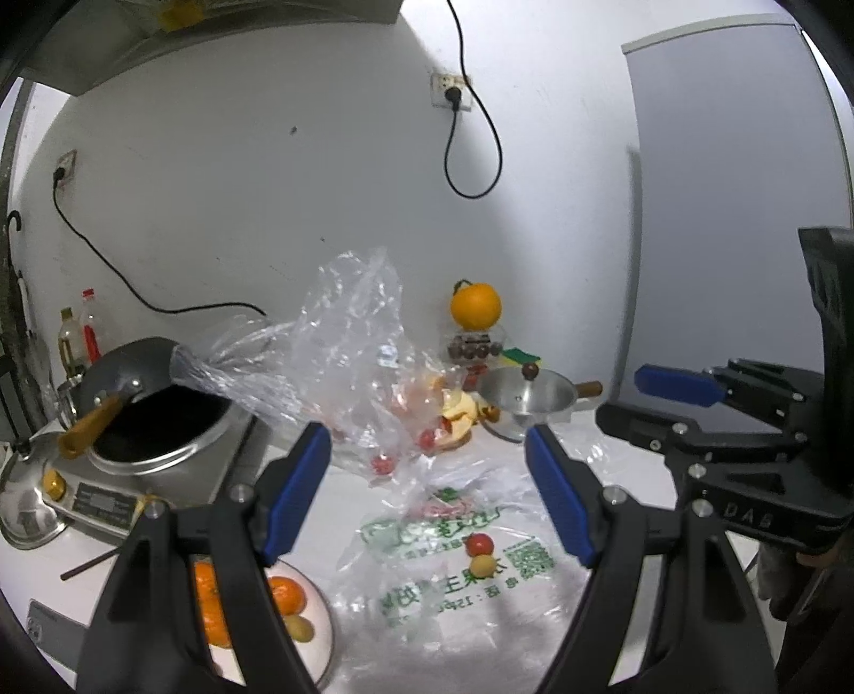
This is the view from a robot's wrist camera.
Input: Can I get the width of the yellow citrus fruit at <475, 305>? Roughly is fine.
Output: The breadth of the yellow citrus fruit at <475, 305> is about 10 cm.
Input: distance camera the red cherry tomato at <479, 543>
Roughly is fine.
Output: Seen from the camera, the red cherry tomato at <479, 543> lies at a depth of 28 cm.
